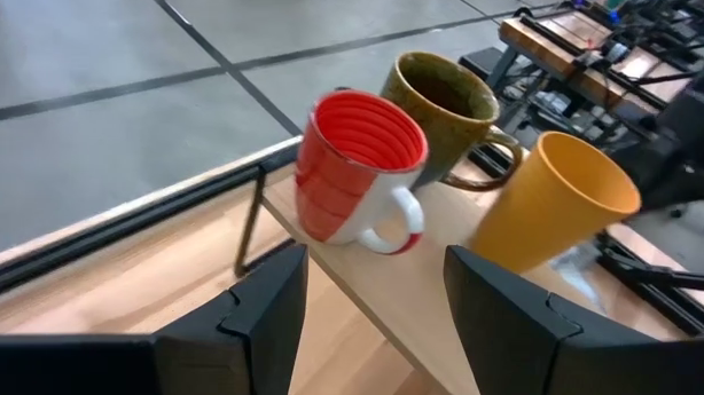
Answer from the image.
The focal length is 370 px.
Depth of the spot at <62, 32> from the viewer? 6.2 feet
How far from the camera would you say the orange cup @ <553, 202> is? 0.9 feet
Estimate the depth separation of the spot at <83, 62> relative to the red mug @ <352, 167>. 5.1 feet
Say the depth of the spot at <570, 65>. 4.6 feet
